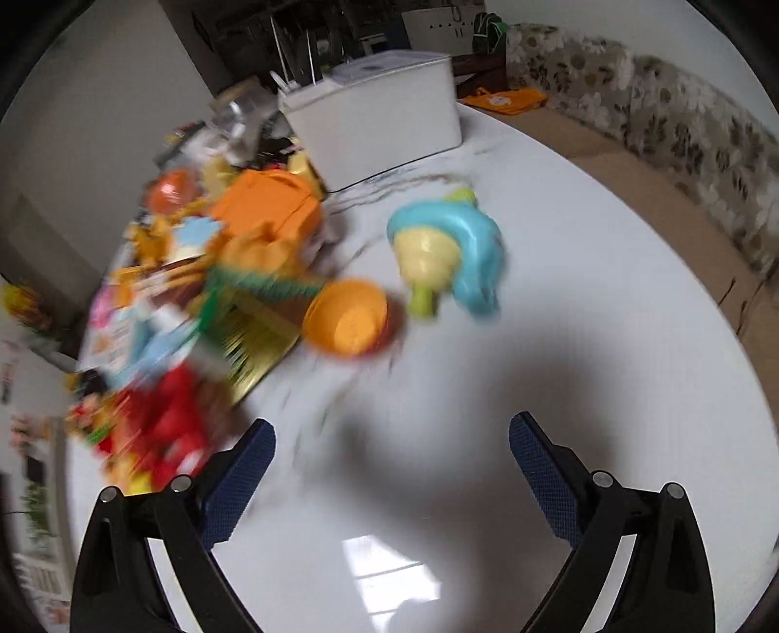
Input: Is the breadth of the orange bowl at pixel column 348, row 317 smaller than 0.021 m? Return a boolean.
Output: false
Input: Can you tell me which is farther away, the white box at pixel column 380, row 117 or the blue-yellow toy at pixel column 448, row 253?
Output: the white box
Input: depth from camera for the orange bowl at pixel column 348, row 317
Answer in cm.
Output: 16.3 cm
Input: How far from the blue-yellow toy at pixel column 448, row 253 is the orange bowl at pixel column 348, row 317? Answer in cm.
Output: 6.4 cm
